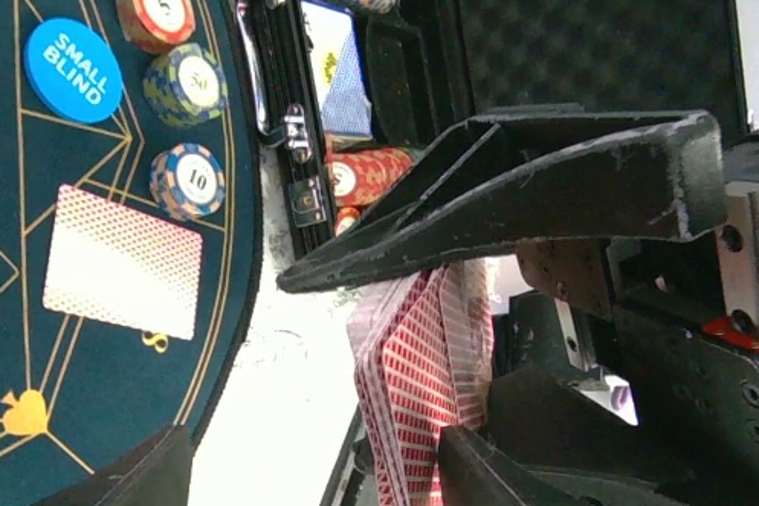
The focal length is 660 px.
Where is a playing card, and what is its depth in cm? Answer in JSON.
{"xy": [122, 256], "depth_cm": 34.4}
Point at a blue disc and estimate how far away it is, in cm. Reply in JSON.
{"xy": [74, 72], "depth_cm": 32.4}
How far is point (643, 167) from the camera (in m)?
0.124
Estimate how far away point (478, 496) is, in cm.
10.9
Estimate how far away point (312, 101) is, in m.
0.414
